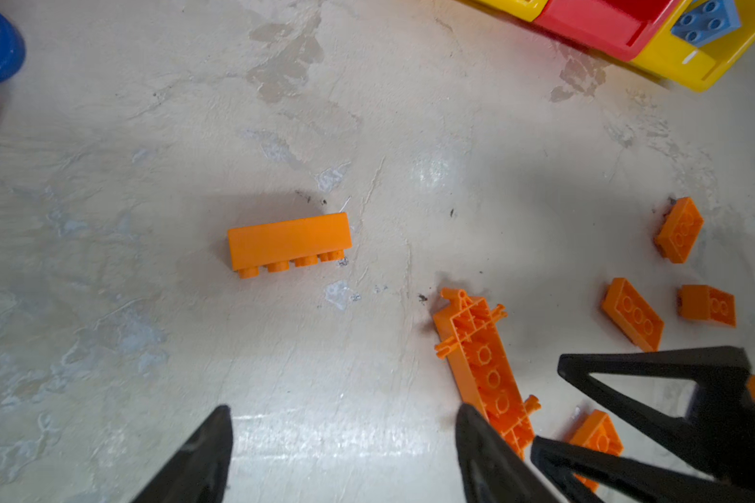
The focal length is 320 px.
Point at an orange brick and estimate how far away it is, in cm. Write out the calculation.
Pixel: (289, 244)
Opposite edges: (230, 255), (351, 236)
Apparent size = sqrt((351 - 230)^2 + (255 - 236)^2) = 122 px
Real size: about 6.2 cm
Distance from the camera = focal length * real size / apparent size = 320 * 6.2 / 122 = 16.3 cm
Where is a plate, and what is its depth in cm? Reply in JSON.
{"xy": [482, 369], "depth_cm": 21.0}
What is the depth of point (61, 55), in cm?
16.7
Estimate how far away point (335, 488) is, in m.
0.188
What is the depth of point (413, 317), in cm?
21.9
